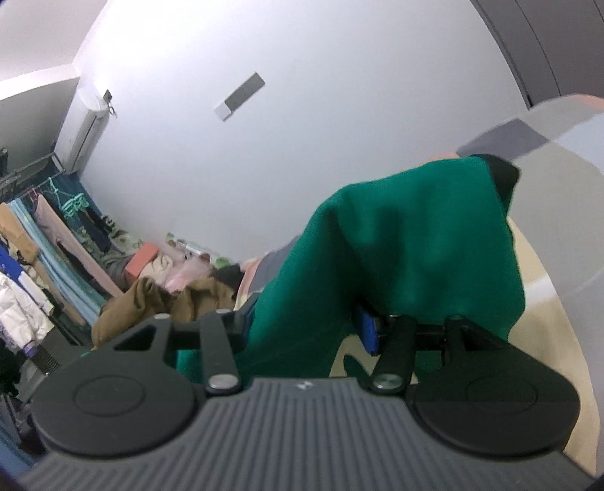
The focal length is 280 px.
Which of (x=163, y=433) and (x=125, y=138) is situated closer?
(x=163, y=433)

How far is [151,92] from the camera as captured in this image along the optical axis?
1.392m

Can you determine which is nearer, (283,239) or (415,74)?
(415,74)

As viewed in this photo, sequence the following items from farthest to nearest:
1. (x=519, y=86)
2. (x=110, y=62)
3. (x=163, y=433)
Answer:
(x=110, y=62)
(x=519, y=86)
(x=163, y=433)

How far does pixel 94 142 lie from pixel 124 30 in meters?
0.879

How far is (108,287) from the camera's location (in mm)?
1358

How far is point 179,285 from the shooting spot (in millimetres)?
1605

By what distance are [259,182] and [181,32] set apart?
106.3 cm

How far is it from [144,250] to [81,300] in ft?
2.314

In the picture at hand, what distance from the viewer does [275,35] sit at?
1.178 meters

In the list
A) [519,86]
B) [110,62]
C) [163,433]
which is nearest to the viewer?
[163,433]

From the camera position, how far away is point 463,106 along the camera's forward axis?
119.2 centimetres

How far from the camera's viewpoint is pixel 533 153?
1.024 ft

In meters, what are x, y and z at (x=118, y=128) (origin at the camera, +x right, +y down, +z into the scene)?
(-1.286, -0.727, 1.534)

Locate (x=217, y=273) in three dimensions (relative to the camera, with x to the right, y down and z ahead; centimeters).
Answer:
(-22.5, 10.7, 71.2)

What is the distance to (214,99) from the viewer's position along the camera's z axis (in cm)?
139.3

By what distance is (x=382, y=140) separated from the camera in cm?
138.2

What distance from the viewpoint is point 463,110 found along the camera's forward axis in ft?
3.948

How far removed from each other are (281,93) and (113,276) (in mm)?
1602

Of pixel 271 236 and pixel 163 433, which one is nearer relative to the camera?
pixel 163 433

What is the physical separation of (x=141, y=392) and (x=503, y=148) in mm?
523

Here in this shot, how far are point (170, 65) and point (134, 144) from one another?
1.989 ft

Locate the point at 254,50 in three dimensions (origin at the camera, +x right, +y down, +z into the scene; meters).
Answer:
(-0.253, -0.962, 1.231)
